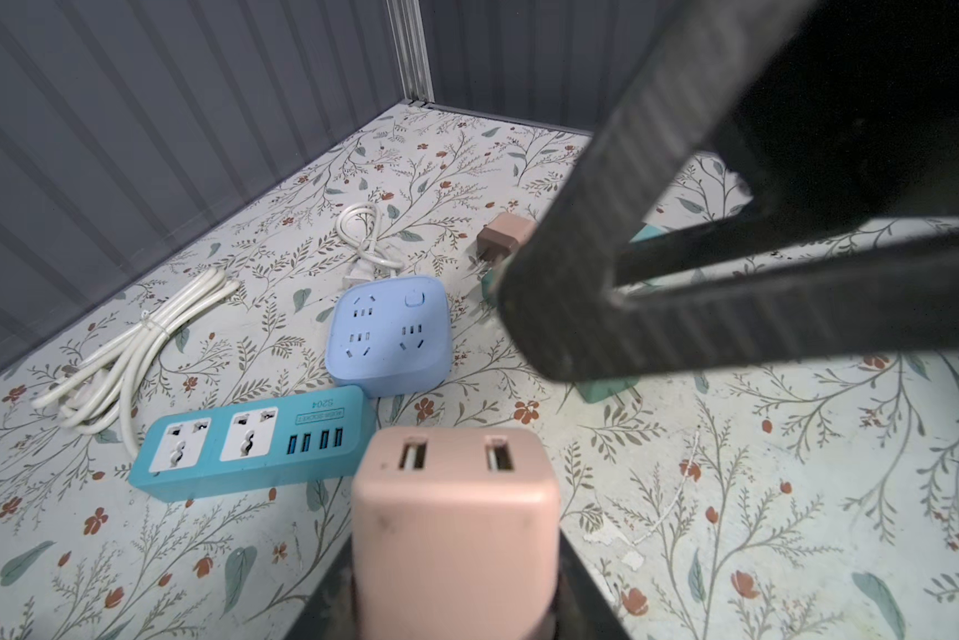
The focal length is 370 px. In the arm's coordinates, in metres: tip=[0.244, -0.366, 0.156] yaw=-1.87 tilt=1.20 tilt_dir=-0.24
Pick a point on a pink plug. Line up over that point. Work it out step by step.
Pink plug: at (456, 518)
Where the gripper would land: (450, 549)
Gap right in the image ≈ 0.006 m
Gap up in the image ≈ -0.003 m
Image right, in the arm's axes = (cos(yaw), sin(yaw)) = (cos(-1.87), sin(-1.87)) = (-0.295, -0.956)
Image up, in the arm's axes = (-sin(yaw), cos(yaw)) = (0.956, -0.295)
Move = gap right * image right + gap up * image up = 0.006 * (-0.295, -0.956) + (-0.003) * (0.956, -0.295) = (-0.005, -0.005) m
New position = tip + move = (0.244, -0.366) + (-0.005, -0.005) = (0.239, -0.371) m
Distance to move = sqrt((-0.005)^2 + (-0.005)^2) = 0.007 m
Lined up before the move (within 0.02 m)? 0.007 < 0.02, so yes
